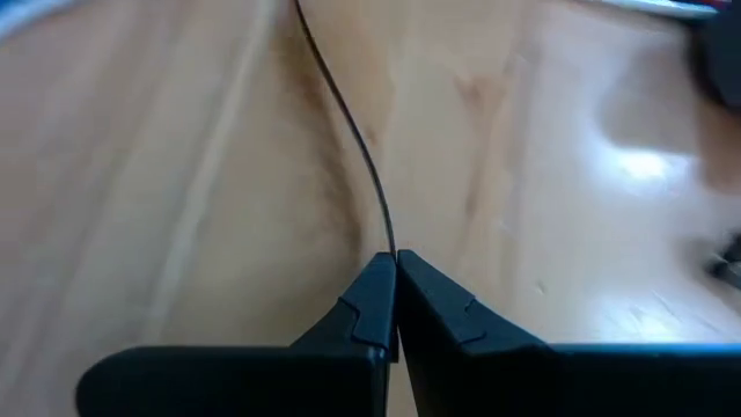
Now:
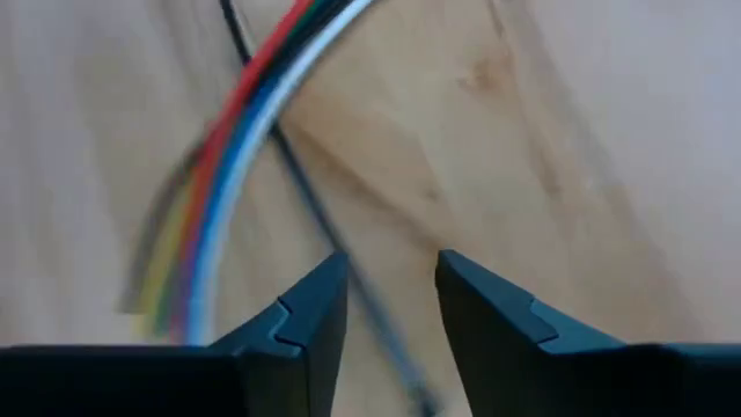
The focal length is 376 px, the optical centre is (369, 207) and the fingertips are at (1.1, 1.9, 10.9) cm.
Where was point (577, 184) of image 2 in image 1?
[488, 218]
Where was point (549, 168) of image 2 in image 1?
[477, 191]
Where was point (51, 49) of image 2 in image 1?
out of view
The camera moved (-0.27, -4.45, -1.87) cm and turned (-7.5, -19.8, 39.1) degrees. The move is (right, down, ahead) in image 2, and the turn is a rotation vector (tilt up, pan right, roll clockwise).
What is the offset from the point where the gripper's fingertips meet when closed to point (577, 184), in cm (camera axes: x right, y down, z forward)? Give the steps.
Same point in image 1: (488, 218)
Lens distortion: small
Corrected for the turn = (488, 218) rotated by (7.5, 19.8, -39.1) degrees = (605, 26)
Parallax in y = 26 − 184 = -158 px
Pixels from centre = 26 − 207 = -181 px
Depth = (focal length × move down − pixels from centre × move ahead) / parallax = (376 × (-4.45) − (-181) × (-1.87)) / (-158) = (-1673.2 − 338.47) / (-158) = -2011.67 / (-158) = 12.7 cm
Right of the camera = (x − centre x) × depth / focal length = (577 − 369) × 12.7 / 376 = 7.0 cm
Down from the camera = (y − centre y) × depth / focal length = (184 − 207) × 12.7 / 376 = -0.8 cm
Offset = (right, down, depth) − fingertips = (7.0, -0.8, 12.7) − (1.1, 1.9, 10.9) = (5.9, -2.7, 1.8) cm
Between the fingers? no
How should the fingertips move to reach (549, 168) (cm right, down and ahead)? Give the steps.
Same point in image 1: (477, 191)
Lens distortion: small
Corrected for the turn = (477, 191) rotated by (7.5, 19.8, -39.1) degrees = (572, 11)
Parallax in y = 11 − 168 = -157 px
Pixels from centre = 11 − 207 = -196 px
Depth = (focal length × move down − pixels from centre × move ahead) / parallax = (376 × (-4.45) − (-196) × (-1.87)) / (-157) = (-1673.2 − 366.52) / (-157) = -2039.72 / (-157) = 13.0 cm
Right of the camera = (x − centre x) × depth / focal length = (549 − 369) × 13.0 / 376 = 6.2 cm
Down from the camera = (y − centre y) × depth / focal length = (168 − 207) × 13.0 / 376 = -1.3 cm
Offset = (right, down, depth) − fingertips = (6.2, -1.3, 13.0) − (1.1, 1.9, 10.9) = (5.1, -3.2, 2.1) cm
Between the fingers? no
